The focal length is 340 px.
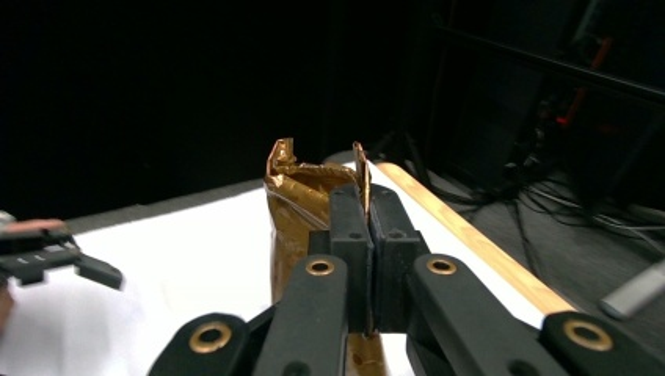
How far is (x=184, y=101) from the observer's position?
1.16m

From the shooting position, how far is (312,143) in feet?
5.16

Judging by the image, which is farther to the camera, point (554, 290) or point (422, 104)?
point (422, 104)

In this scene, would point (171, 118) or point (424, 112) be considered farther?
point (424, 112)

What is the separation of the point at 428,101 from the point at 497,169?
17.87 inches

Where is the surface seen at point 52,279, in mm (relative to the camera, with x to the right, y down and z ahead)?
(-301, 98, 365)

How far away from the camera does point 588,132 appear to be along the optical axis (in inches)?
62.22

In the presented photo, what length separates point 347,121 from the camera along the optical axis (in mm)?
1614

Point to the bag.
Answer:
(300, 212)

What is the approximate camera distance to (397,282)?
0.262 feet

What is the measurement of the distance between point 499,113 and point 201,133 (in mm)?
1212

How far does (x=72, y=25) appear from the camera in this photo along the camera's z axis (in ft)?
2.94

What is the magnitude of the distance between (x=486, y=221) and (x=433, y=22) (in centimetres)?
86.4

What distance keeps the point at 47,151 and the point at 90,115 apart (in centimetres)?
16.5

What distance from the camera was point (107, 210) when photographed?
119.6 cm

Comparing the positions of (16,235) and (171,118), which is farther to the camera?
(171,118)

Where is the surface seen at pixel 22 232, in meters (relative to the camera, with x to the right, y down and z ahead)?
(-0.255, 0.036, 0.280)

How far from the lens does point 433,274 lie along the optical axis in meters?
0.07
